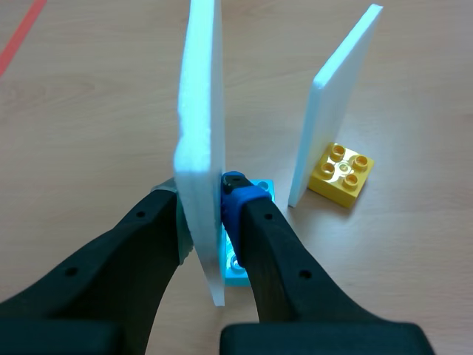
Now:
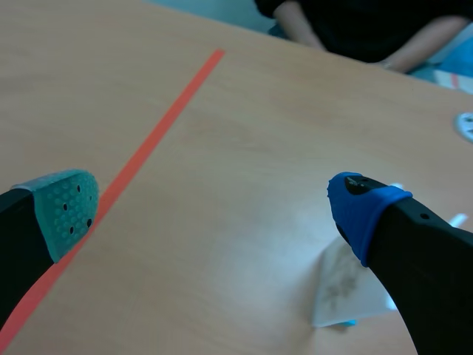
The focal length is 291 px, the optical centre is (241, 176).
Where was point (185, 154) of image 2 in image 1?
[4, 139]
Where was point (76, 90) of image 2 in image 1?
out of view
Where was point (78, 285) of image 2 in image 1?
out of view
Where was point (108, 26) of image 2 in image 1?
out of view
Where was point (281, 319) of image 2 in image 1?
[185, 310]
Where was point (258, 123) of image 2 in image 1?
[103, 60]
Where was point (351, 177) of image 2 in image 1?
on the gripper
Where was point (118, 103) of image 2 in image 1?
out of view
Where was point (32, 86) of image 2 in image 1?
out of view
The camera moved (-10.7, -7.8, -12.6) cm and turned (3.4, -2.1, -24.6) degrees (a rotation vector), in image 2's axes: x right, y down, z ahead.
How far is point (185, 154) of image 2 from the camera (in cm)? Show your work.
Match in image 1: (4, 139)
Lens distortion: small
Corrected for the turn = (4, 139) rotated by (-3.4, 2.1, 24.6) degrees = (56, 68)
Parallax in x = 56 - 185 = -129 px
Pixels from centre = 56 - 241 = -185 px
Depth = (focal length * move right - pixels from centre * move ahead) / parallax = (291 * (-10.7) - (-185) * (-12.6)) / (-129) = (-3113.7 - 2331) / (-129) = -5444.7 / (-129) = 42.2 cm
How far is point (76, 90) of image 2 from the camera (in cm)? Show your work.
Match in image 1: out of view, so can't triangulate
Estimated depth ≈ 46.6 cm
